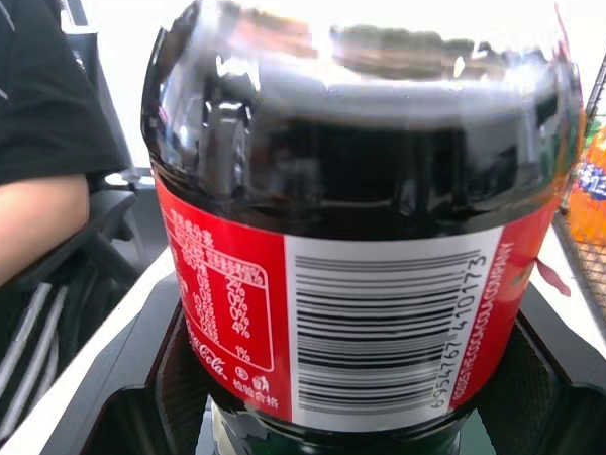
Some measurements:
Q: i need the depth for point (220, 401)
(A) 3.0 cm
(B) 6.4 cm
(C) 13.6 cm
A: B
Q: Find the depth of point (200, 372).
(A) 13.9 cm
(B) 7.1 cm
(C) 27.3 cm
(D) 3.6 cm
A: B
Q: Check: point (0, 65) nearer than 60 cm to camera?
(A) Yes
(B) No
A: A
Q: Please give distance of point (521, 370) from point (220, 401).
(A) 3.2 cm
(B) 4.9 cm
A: B
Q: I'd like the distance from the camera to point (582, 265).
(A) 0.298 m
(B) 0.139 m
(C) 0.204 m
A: A
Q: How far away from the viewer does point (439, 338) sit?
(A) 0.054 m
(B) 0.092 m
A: A
